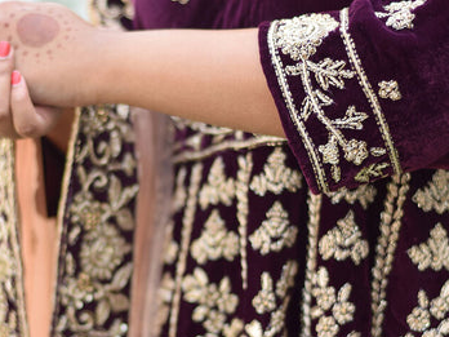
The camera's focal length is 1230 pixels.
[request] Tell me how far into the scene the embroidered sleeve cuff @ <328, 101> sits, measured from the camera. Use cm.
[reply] 95.8 cm
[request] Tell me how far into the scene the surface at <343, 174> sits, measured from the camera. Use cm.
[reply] 97.4 cm
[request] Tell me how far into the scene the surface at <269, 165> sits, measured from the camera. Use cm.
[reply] 108.3 cm
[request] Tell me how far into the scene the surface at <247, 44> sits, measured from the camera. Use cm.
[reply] 98.5 cm
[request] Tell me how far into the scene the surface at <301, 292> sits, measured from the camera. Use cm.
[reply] 109.1 cm
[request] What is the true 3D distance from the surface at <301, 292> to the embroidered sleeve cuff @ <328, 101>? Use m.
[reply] 0.204 m
